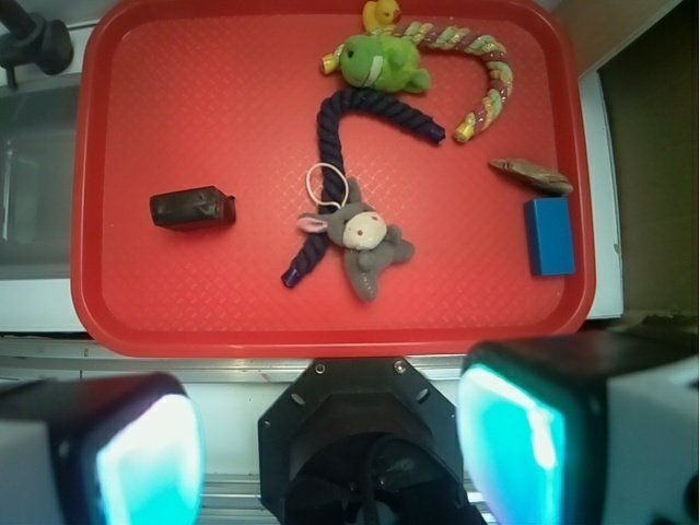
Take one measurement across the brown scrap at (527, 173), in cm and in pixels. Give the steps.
Actual size ≈ 7.0 cm
Opposite edges: (491, 160), (572, 190)
Apparent size = √((572 − 491)² + (190 − 160)²) = 86 px
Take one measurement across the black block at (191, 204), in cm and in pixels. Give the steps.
Actual size ≈ 2.5 cm
Opposite edges: (191, 189), (193, 225)
Apparent size = √((193 − 191)² + (225 − 189)²) = 36 px
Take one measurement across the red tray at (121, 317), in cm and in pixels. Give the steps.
Actual size ≈ 40.9 cm
Opposite edges: (74, 178), (587, 178)
Apparent size = 587 − 74 = 513 px
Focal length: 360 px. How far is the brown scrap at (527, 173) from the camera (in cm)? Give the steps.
Depth = focal length × actual size ÷ apparent size = 360 × 7.0 ÷ 86 = 29.3 cm
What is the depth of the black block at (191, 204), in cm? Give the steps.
Depth = focal length × actual size ÷ apparent size = 360 × 2.5 ÷ 36 = 25.0 cm
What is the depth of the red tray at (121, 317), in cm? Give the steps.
Depth = focal length × actual size ÷ apparent size = 360 × 40.9 ÷ 513 = 28.7 cm
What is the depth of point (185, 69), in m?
0.292
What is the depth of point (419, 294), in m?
0.285
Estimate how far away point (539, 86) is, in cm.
29.7
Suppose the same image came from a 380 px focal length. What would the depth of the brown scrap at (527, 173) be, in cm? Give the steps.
Depth = focal length × actual size ÷ apparent size = 380 × 7.0 ÷ 86 = 30.9 cm
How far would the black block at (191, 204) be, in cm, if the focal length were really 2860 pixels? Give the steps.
Depth = focal length × actual size ÷ apparent size = 2860 × 2.5 ÷ 36 = 198.6 cm
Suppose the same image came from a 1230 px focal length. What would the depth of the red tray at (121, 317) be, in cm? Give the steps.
Depth = focal length × actual size ÷ apparent size = 1230 × 40.9 ÷ 513 = 98.1 cm
